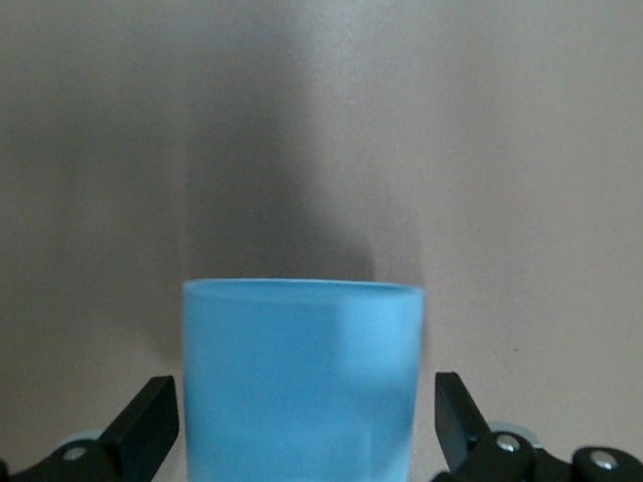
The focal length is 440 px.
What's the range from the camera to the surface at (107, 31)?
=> 0.193 meters
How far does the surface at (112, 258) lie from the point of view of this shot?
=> 0.179 meters
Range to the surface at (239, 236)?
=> 0.184 meters
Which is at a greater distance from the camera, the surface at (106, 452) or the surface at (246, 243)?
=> the surface at (246, 243)
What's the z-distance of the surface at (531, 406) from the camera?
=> 0.182 meters
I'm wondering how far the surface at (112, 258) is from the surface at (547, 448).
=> 0.198 meters
